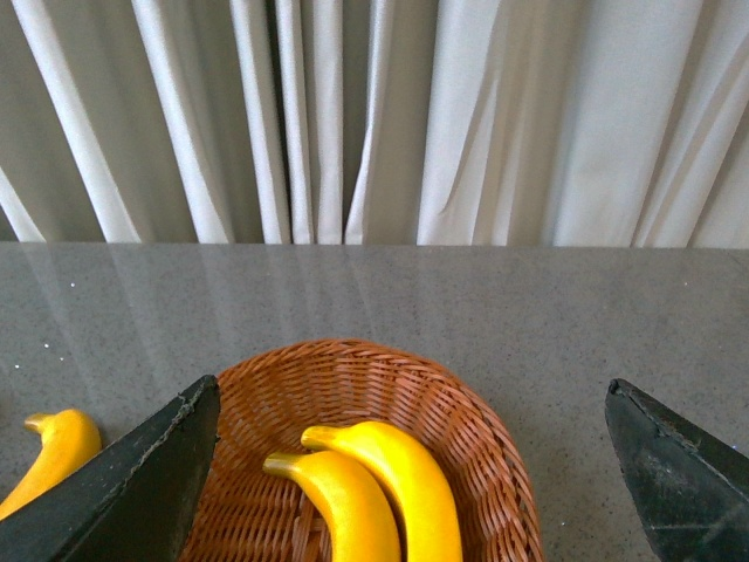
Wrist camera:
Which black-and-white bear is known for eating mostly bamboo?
The giant panda is known for eating mostly bamboo.
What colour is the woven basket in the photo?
Reddish brown
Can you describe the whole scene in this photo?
A round woven basket holding two yellow bananas sits on a speckled grey surface, with another banana lying outside it on the left. Pale curtains hang in the background. Two dark gripper fingers reach in from the left and right edges.
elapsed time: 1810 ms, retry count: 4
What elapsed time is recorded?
1810 ms
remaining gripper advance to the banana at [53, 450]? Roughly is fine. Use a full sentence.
The forward distance from the fingertips along the gripper's pointing direction to the banana at [53, 450] is 15 centimetres.
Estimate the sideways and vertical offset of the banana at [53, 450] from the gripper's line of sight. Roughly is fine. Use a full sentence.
Aiming the tool tip at the banana at [53, 450] without moving forward requires 23 centimetres to the left and 19 centimetres down.
